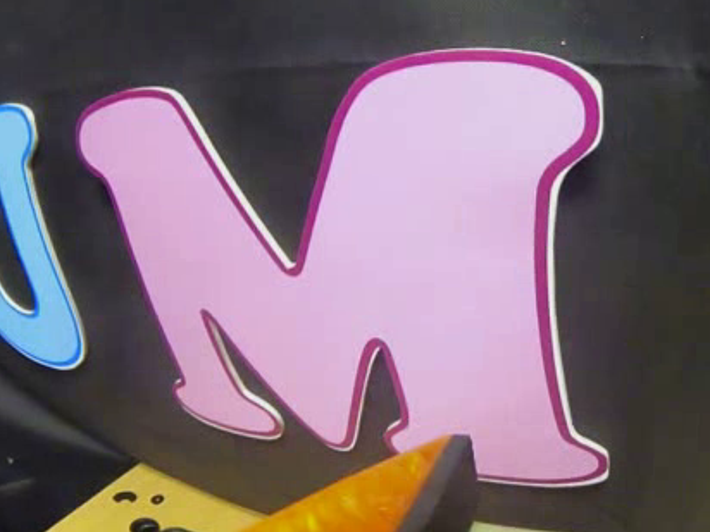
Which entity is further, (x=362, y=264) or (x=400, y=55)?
(x=362, y=264)

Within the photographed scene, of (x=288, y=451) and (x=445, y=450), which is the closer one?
(x=445, y=450)

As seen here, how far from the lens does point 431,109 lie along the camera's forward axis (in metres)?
0.24

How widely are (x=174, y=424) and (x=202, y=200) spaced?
0.31 m

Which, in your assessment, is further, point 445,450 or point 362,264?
point 362,264

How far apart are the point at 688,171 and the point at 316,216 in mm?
187

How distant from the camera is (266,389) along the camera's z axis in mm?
403

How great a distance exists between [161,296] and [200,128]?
15.5cm

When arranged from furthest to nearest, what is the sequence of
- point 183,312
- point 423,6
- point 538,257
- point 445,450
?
point 183,312
point 538,257
point 423,6
point 445,450

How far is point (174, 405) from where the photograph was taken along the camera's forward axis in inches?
19.62

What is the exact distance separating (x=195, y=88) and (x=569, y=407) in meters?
0.30

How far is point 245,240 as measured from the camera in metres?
0.33

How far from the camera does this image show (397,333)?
0.31 m

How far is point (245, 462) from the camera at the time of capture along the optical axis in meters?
0.52

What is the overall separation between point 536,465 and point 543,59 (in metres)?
0.28

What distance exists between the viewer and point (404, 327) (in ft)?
1.01

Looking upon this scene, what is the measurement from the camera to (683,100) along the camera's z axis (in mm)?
188

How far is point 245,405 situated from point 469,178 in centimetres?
28.7

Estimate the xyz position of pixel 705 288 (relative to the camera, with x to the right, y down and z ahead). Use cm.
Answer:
(16.0, 1.5, 22.1)

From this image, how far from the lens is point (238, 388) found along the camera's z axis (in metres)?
0.42

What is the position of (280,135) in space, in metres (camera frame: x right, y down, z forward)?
(-0.043, -0.074, 0.287)

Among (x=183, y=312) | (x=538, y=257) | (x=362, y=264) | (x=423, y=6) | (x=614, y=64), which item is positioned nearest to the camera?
(x=614, y=64)

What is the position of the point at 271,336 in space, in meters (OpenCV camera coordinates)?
(-0.058, 0.051, 0.364)
